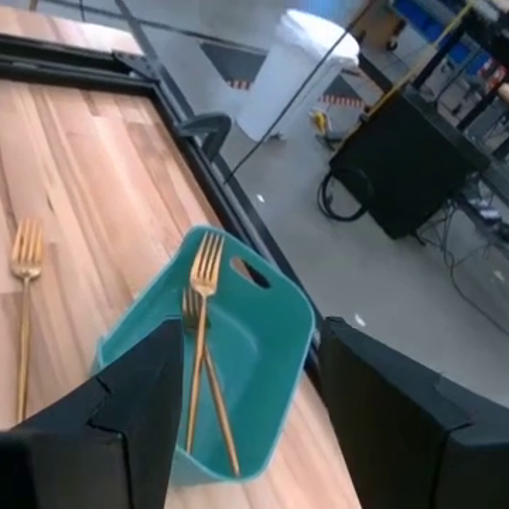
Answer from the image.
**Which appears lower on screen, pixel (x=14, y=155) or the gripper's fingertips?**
the gripper's fingertips

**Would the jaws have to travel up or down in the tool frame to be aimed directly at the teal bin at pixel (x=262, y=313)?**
down

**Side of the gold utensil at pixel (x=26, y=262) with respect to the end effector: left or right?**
left

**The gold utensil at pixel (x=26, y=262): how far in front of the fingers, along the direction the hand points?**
29.2 cm

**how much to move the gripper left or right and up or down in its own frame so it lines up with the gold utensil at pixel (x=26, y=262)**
18.1 cm left, 9.4 cm down

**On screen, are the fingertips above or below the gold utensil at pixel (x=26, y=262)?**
below

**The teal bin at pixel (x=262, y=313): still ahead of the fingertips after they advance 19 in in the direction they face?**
no

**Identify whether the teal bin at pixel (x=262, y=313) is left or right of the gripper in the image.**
right

